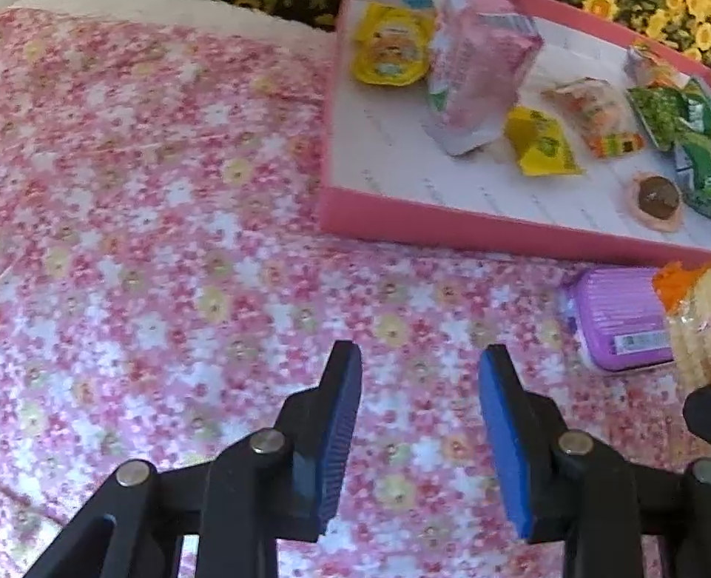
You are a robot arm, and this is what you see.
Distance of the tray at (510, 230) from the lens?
6.3 inches.

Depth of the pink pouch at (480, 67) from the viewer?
5.8 inches.

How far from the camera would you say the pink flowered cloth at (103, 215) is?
6.4 inches.

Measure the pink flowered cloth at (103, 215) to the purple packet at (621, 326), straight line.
8.5 inches.

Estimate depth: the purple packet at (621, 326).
6.4 inches.

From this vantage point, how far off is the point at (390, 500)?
5.7 inches.

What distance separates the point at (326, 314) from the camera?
6.6 inches.

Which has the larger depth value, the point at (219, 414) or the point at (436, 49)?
The point at (436, 49).

